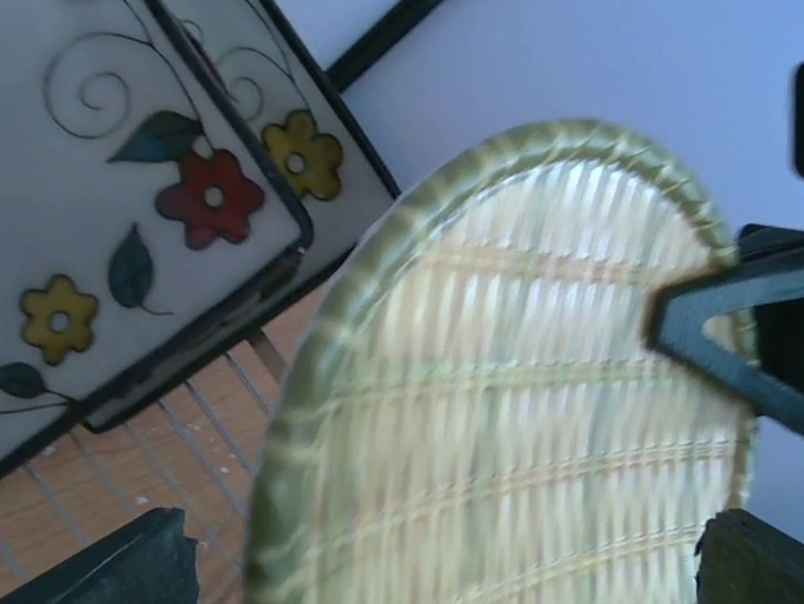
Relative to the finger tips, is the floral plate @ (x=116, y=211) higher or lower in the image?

higher

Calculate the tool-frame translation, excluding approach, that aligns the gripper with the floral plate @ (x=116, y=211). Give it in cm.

13.7 to the left; 0.8 up

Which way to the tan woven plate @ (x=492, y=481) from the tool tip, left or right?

right

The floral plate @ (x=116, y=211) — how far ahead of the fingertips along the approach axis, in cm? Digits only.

17.7

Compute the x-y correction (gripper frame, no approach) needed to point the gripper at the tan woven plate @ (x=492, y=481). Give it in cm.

1.1 to the right; 2.8 down

